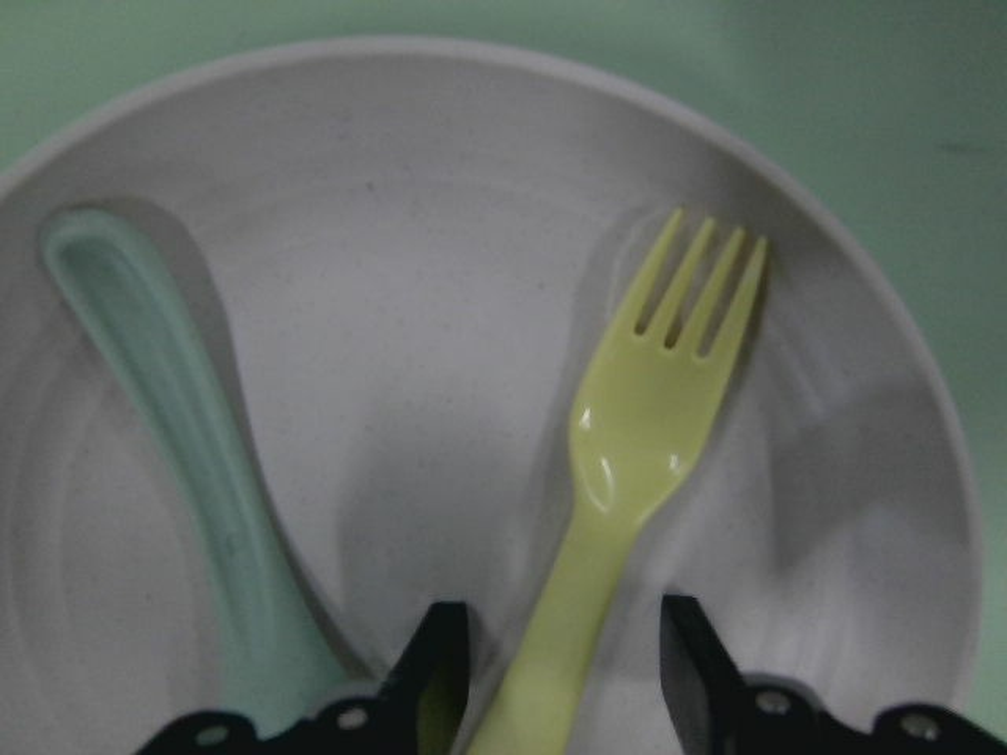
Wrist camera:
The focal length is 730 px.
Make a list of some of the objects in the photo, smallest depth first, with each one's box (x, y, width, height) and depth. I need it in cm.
white plate: [0, 38, 979, 717], 13.4 cm
yellow plastic fork: [469, 209, 299, 546], 13.5 cm
teal plastic spoon: [42, 209, 306, 527], 13.8 cm

